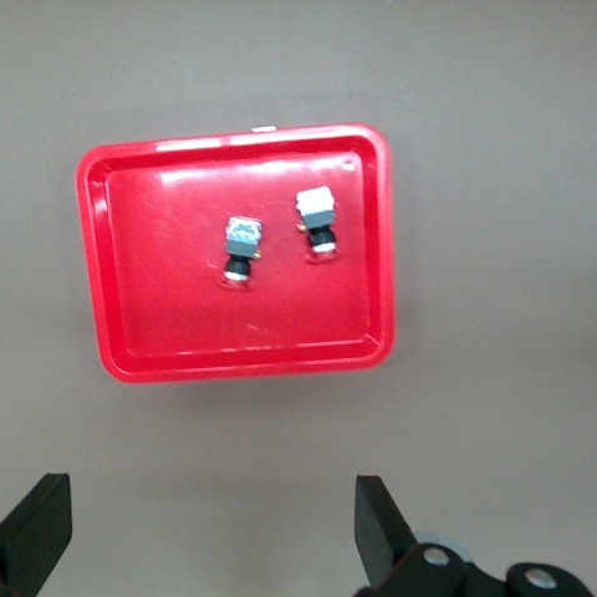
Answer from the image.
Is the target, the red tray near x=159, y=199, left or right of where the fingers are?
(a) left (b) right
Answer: (a)
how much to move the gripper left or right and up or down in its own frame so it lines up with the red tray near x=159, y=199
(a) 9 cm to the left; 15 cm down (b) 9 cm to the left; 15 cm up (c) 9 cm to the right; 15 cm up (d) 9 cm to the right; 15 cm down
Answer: (b)
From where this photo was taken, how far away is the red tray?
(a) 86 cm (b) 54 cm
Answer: (b)
